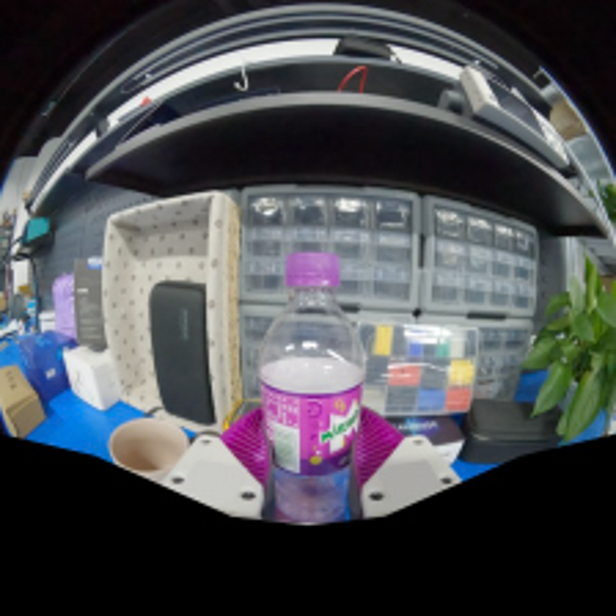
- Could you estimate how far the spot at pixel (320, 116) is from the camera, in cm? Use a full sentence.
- From the lens, the spot at pixel (320, 116) is about 21.2 cm away.
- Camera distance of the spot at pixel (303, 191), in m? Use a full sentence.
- The distance from the camera to the spot at pixel (303, 191) is 0.330 m.
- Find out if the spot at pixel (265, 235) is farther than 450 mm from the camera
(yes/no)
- no
